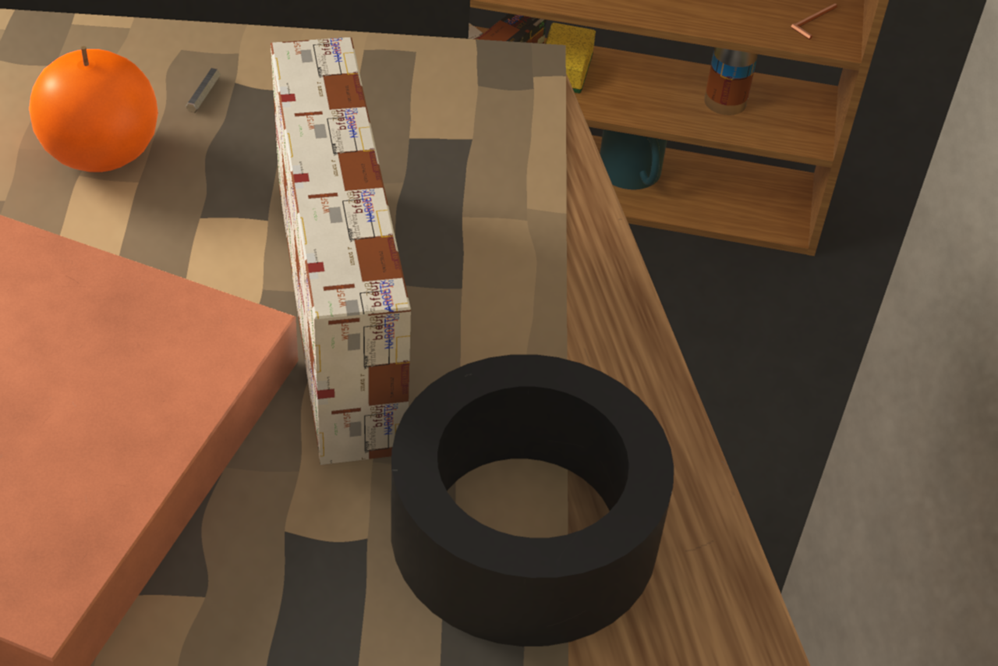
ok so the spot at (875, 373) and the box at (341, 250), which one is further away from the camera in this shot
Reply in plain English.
Between the spot at (875, 373) and the box at (341, 250), the more distant from the lens is the spot at (875, 373).

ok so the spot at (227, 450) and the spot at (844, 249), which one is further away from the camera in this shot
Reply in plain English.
Between the spot at (227, 450) and the spot at (844, 249), the more distant from the lens is the spot at (844, 249).

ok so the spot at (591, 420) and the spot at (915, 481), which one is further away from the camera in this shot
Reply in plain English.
Between the spot at (591, 420) and the spot at (915, 481), the more distant from the lens is the spot at (915, 481).

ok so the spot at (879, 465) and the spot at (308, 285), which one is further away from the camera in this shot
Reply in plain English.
Between the spot at (879, 465) and the spot at (308, 285), the more distant from the lens is the spot at (879, 465).

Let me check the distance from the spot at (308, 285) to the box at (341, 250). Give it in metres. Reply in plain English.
The 3D distance between the spot at (308, 285) and the box at (341, 250) comes to 0.022 meters.

